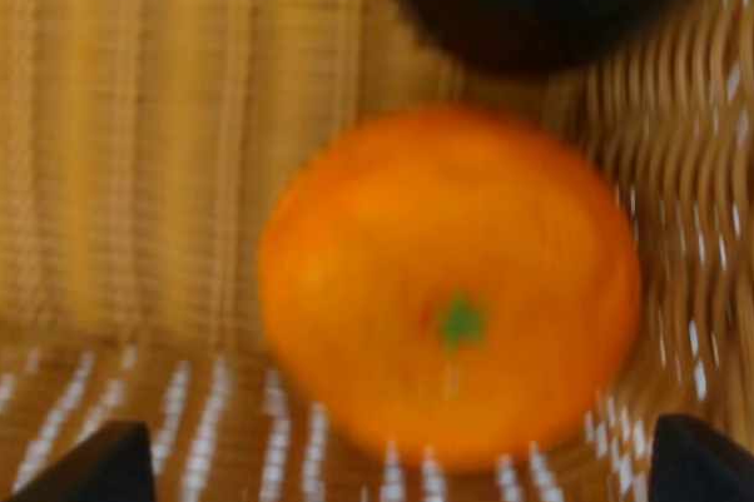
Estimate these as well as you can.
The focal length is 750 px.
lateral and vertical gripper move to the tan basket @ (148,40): Left 0.062 m, up 0.053 m.
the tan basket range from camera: 0.191 m.
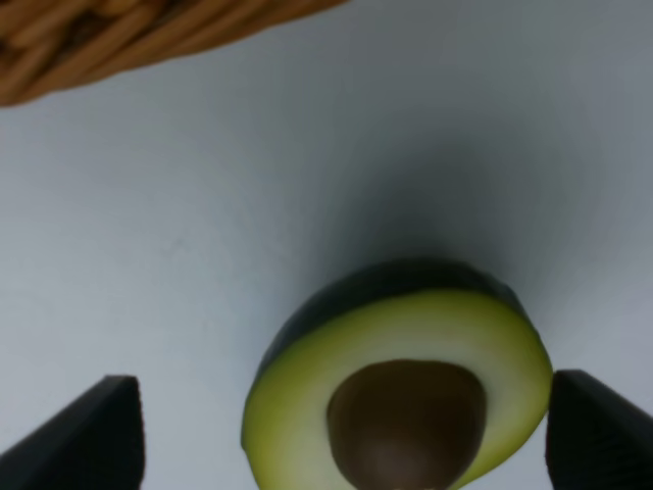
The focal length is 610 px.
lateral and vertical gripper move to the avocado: Right 0.012 m, up 0.000 m.
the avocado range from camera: 0.128 m.
